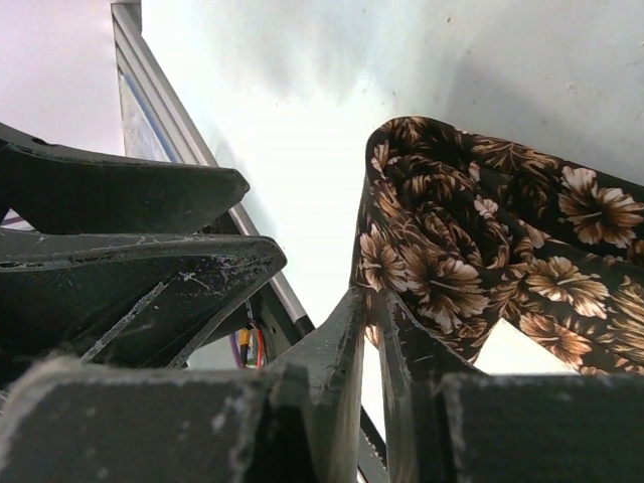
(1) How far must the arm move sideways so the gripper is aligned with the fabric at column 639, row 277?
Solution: Maybe 7.0 centimetres to the right.
